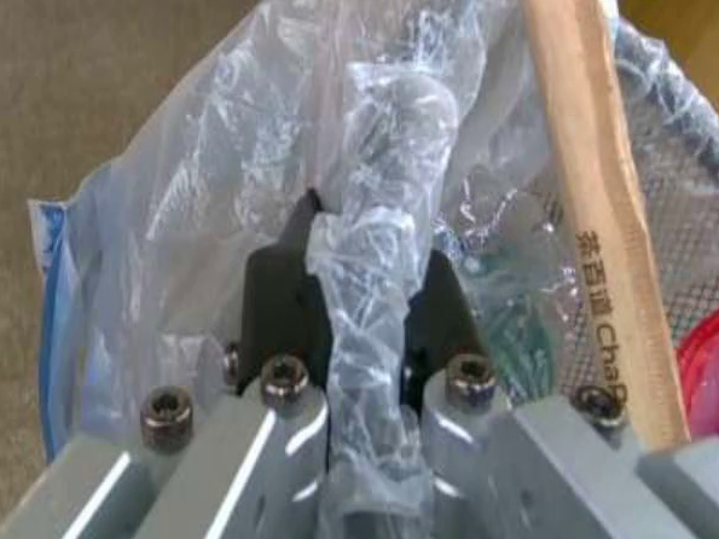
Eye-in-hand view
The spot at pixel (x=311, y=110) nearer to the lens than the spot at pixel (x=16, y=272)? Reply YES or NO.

YES

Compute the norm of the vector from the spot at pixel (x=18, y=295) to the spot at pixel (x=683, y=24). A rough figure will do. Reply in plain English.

It's about 93 centimeters.

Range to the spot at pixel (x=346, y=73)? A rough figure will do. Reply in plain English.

Depth: 11 centimeters.

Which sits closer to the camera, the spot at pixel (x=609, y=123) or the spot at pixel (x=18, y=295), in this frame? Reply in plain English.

The spot at pixel (x=609, y=123) is nearer.

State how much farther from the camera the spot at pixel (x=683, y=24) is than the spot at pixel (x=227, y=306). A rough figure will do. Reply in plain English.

About 80 centimeters further away.

